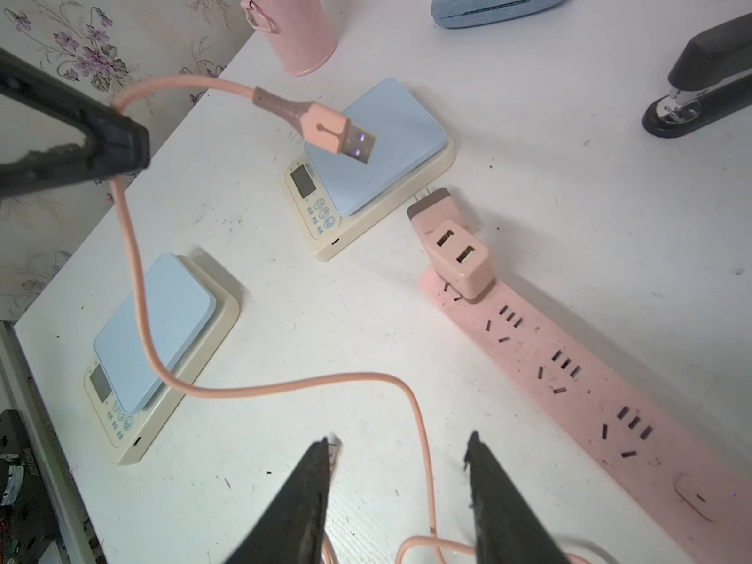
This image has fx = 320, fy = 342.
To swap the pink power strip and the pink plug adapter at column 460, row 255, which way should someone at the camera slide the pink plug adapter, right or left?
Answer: Right.
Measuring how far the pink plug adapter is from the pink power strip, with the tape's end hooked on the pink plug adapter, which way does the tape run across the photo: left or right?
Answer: Right.
